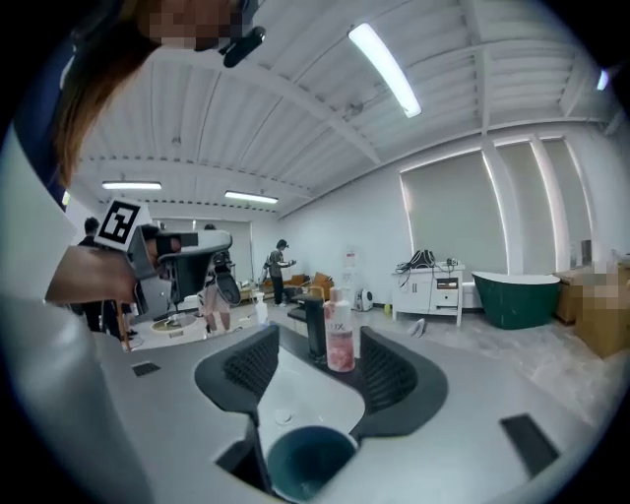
**For this image, is the camera closer to the point at 272,225 or not, when compared with the point at 435,207?**
nope

**The point at 354,161 closer than 5.3 m to the lens?**
yep

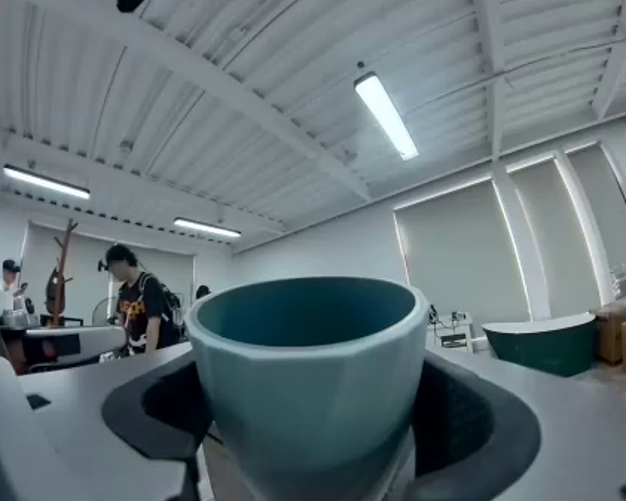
**For this image, is the camera closer to the point at 127,240 or not, when compared with the point at 501,95?**
nope

**The point at 414,249 closer than 2 m to the lens?**
nope

